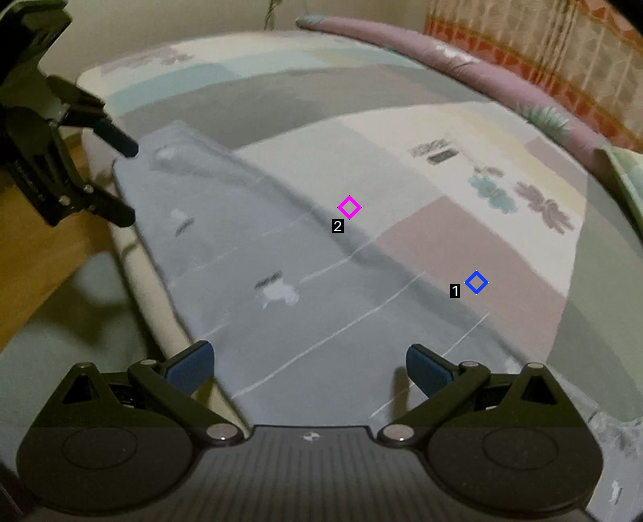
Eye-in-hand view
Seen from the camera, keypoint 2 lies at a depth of 25cm.
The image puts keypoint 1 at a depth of 22cm.
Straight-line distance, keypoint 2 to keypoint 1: 12cm.
